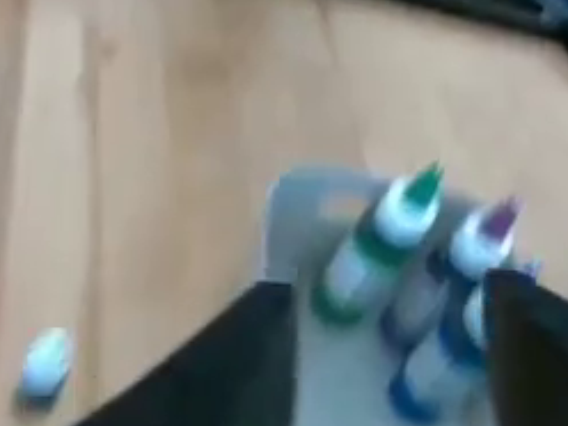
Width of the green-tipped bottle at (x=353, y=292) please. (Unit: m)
0.030m.
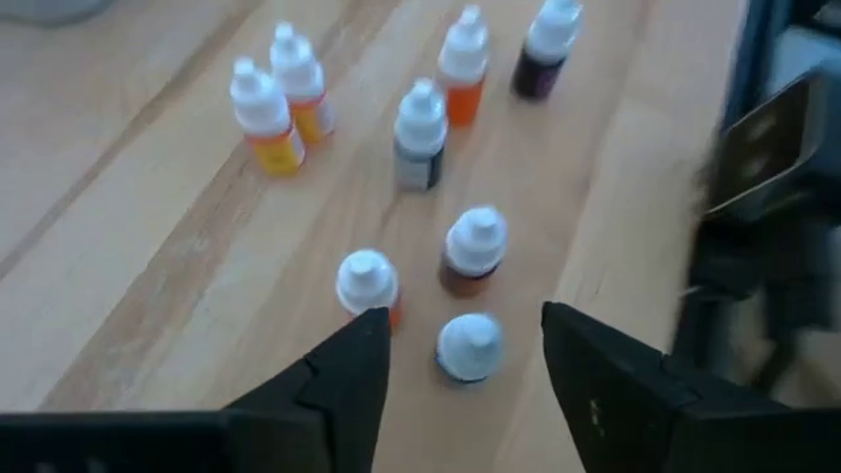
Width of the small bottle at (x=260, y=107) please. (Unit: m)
0.017m.
